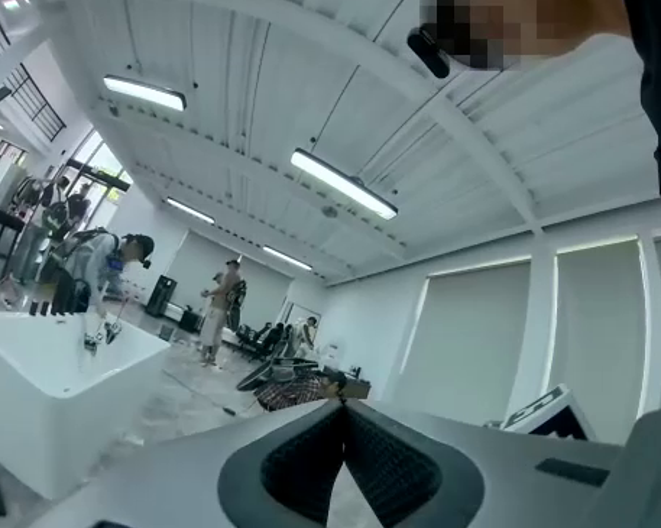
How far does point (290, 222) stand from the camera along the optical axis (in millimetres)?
4110

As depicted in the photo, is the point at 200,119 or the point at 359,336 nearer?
the point at 200,119

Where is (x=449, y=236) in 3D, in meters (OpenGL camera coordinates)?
(1.573, 0.396, -2.710)

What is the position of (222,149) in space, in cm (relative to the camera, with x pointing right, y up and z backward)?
(-142.9, 153.8, -264.0)

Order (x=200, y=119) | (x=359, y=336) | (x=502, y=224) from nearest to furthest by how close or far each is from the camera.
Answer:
1. (x=502, y=224)
2. (x=200, y=119)
3. (x=359, y=336)

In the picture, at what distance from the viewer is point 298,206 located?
11.418 feet

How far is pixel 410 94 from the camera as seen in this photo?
1239 millimetres

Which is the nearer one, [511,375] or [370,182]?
[511,375]

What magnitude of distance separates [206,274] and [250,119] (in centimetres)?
373.0

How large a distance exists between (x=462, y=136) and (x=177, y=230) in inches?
218.48

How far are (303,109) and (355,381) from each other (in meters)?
3.33

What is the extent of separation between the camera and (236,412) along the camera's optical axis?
2.04 metres

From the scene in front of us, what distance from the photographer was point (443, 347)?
2302 mm

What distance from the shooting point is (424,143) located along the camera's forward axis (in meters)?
1.74

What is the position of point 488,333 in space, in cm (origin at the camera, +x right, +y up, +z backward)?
(165.0, -69.2, -189.8)

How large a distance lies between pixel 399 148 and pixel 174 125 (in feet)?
9.59

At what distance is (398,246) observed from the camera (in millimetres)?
3342

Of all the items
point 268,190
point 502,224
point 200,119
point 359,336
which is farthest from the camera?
point 359,336

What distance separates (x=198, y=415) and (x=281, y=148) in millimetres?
2973

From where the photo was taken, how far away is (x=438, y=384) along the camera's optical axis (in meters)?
2.10

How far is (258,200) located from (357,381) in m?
3.38

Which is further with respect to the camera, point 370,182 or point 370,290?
point 370,290

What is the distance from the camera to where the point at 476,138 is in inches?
53.75
